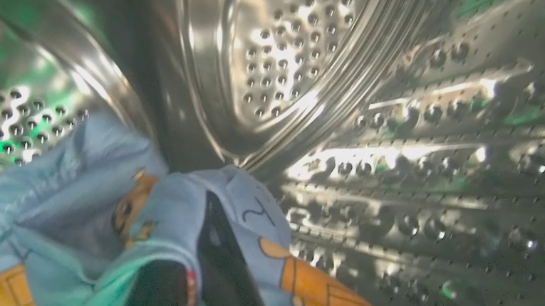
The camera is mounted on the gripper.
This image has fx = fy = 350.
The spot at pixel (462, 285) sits 23.3 cm from the camera.
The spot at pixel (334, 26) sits 31.4 cm from the camera.
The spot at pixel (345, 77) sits 33.6 cm from the camera.
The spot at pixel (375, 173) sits 30.3 cm from the camera.
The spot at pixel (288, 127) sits 35.8 cm from the camera.
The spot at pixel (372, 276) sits 26.7 cm from the camera.
